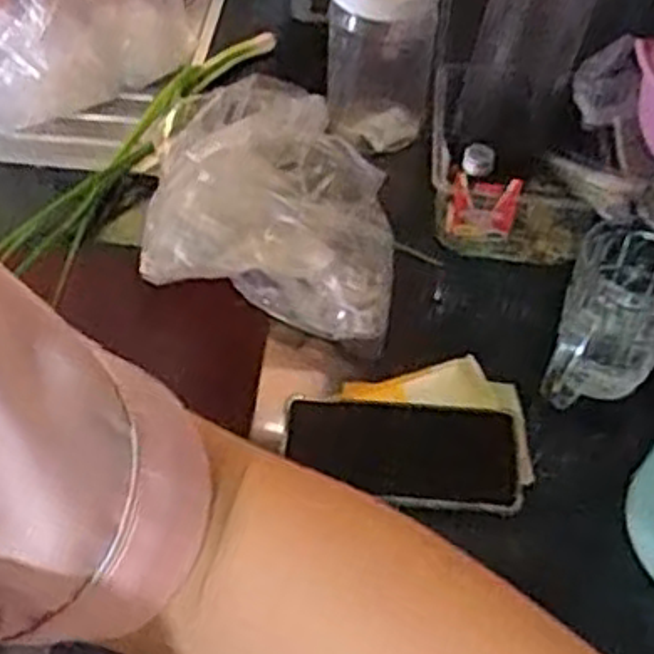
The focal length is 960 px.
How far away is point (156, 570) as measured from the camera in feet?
0.884

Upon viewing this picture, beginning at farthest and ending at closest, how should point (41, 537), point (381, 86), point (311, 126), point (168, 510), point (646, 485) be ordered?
point (381, 86), point (311, 126), point (646, 485), point (168, 510), point (41, 537)

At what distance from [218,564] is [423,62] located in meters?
0.688

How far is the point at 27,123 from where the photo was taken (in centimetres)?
90.6

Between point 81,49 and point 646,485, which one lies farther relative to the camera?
point 81,49

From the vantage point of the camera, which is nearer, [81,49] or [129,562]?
[129,562]

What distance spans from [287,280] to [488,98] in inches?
11.81

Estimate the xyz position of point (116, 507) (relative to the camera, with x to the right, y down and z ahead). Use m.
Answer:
(-0.057, 0.049, 0.256)

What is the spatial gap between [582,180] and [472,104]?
20.0 centimetres

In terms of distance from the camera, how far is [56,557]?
246 mm

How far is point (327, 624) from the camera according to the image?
0.265 m

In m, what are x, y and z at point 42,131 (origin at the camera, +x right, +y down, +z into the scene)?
(-0.270, -0.185, 0.915)

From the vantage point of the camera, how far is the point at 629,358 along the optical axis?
67.0 cm

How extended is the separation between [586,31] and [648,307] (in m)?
0.249

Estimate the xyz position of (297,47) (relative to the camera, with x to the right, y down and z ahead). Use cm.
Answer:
(-3.4, -31.4, 110.3)

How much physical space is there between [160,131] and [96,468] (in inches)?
25.87

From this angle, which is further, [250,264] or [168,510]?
[250,264]

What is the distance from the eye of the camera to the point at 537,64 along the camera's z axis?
32.73 inches

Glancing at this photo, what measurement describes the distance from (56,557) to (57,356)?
2.09 inches

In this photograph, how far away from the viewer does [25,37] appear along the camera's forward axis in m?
0.827

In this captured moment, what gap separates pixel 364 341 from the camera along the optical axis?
731mm

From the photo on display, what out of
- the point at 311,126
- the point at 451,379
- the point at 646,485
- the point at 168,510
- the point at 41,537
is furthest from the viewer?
the point at 311,126

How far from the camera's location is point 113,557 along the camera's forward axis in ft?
0.849
